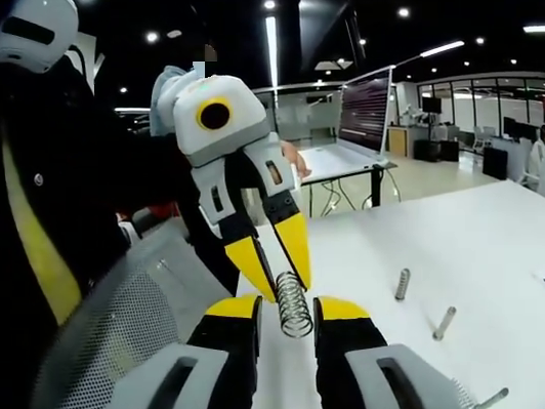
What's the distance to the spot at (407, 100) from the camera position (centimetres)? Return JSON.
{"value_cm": 465.8}
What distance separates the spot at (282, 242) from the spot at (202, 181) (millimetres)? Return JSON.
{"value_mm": 88}
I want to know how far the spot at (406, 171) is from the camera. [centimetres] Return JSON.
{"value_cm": 333.4}
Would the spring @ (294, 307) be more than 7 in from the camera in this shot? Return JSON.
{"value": false}
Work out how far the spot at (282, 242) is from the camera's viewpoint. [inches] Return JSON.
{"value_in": 5.4}
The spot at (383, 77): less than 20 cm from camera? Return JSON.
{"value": false}
